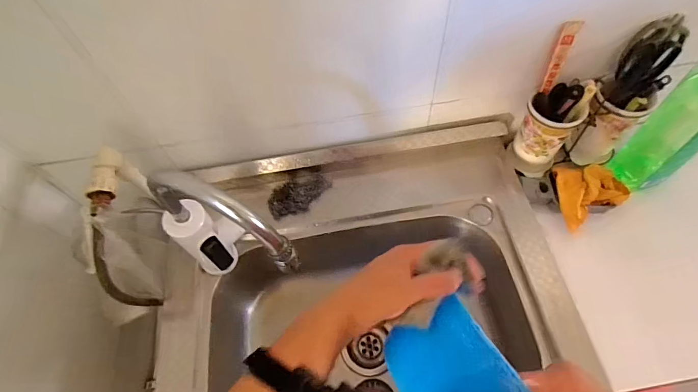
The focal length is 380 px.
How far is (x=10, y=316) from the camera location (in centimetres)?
53.4

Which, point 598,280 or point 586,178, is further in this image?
point 598,280

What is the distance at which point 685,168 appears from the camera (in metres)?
0.897

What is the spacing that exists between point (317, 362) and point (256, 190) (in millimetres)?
406

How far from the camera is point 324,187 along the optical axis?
66.8cm

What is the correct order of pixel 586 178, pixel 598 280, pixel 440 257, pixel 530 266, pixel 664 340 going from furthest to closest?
pixel 598 280 → pixel 664 340 → pixel 586 178 → pixel 530 266 → pixel 440 257

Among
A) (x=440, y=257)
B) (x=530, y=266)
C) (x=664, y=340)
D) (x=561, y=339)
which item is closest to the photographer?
(x=440, y=257)

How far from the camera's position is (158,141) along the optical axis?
605mm

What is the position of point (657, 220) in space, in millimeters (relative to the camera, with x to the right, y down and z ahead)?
(780, 62, 973)

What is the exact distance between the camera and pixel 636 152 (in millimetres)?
639

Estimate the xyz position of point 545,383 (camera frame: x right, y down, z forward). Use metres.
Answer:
(0.147, 0.140, 0.287)

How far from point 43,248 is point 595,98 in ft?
2.912

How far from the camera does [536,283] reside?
1.812ft

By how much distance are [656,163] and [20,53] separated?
1.039 metres

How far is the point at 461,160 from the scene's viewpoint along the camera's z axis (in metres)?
0.670

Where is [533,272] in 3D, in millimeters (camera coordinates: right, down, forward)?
(268, 111, 560)

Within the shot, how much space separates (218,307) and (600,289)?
1062 mm

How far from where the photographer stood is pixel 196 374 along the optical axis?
0.536 meters

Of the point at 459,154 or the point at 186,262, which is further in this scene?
the point at 459,154

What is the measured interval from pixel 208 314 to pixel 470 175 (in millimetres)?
483

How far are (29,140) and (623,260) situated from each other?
4.465 ft

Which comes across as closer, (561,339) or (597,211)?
(561,339)

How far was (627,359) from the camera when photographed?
1047 millimetres
